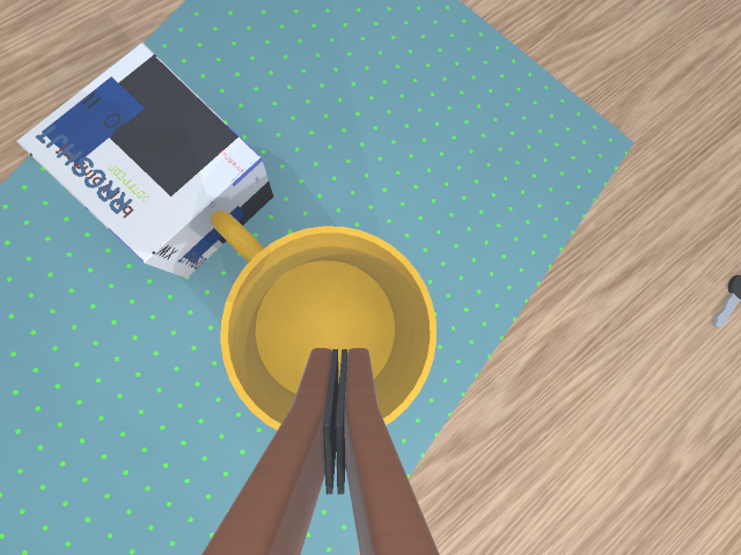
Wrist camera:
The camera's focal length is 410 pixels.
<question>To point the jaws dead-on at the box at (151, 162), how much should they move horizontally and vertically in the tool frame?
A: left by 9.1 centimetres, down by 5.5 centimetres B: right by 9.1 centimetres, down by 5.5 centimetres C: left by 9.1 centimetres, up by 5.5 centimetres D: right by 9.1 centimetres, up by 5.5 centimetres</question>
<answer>C</answer>
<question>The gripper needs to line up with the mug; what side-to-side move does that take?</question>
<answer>Left by 1.8 centimetres.</answer>
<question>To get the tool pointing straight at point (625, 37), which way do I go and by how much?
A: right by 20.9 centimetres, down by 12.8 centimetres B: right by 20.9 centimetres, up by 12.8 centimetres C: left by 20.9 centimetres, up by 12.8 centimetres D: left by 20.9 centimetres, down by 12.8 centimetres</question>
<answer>B</answer>
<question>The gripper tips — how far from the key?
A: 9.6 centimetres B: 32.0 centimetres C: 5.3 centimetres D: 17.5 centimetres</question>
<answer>B</answer>
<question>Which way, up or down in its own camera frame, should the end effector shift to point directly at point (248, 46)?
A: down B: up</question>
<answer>B</answer>
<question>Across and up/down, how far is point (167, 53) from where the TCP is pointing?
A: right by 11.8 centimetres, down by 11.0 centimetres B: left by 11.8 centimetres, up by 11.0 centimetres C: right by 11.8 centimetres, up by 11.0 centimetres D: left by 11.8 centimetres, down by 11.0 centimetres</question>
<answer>B</answer>
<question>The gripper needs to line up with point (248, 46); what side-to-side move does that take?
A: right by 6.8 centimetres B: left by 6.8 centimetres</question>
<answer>B</answer>
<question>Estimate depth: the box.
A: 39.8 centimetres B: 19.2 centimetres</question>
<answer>B</answer>
